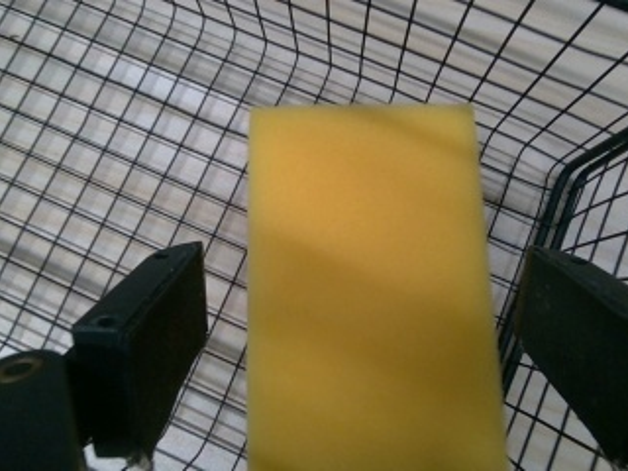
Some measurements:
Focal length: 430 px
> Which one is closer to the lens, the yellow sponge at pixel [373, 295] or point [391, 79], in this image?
yellow sponge at pixel [373, 295]
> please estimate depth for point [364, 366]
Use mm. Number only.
123
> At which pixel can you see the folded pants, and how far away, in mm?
Not in the image.
